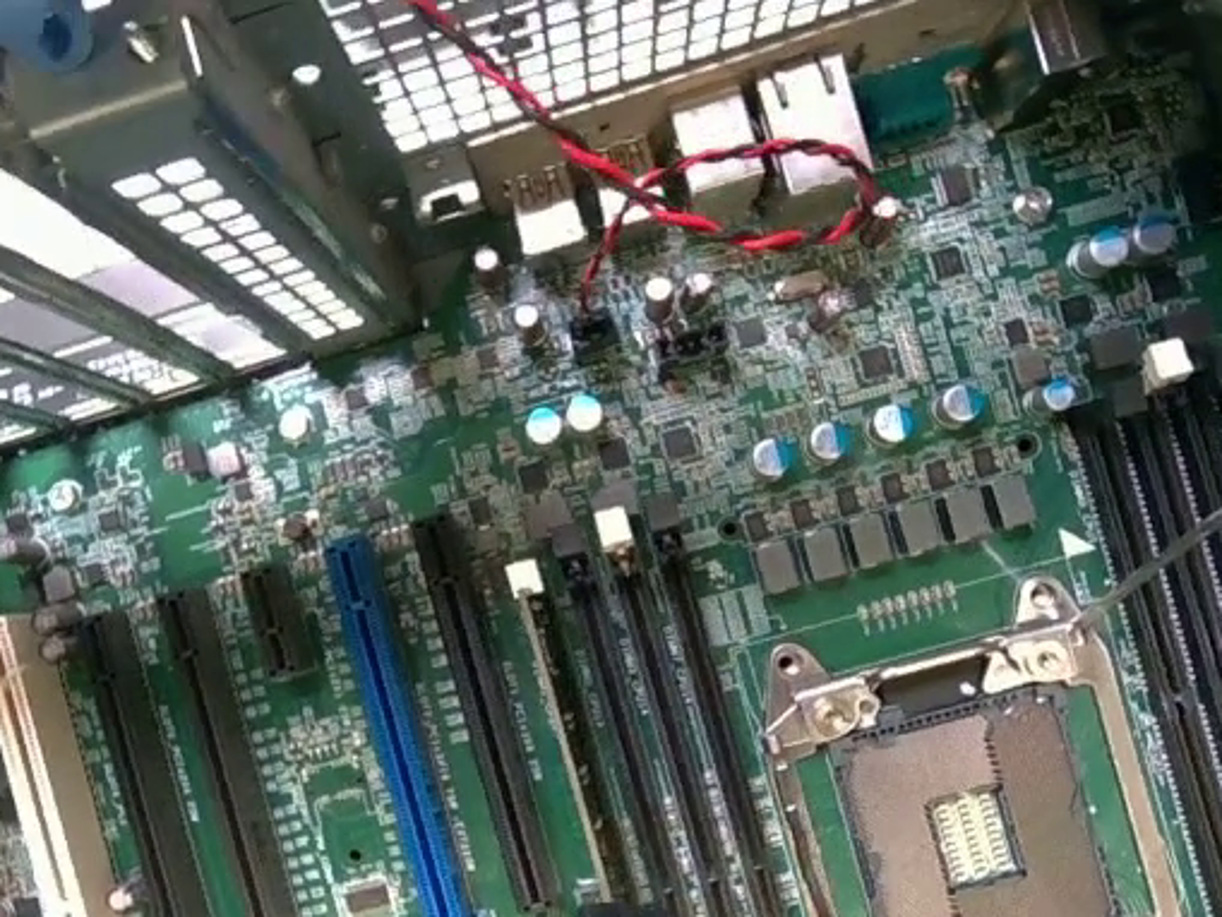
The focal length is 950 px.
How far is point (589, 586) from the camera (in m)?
0.208
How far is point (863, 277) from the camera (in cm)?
20.9
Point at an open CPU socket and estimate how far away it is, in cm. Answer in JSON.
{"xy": [961, 824], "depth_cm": 20.7}
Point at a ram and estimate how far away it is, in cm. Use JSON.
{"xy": [558, 692], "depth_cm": 20.8}
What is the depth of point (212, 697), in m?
0.218
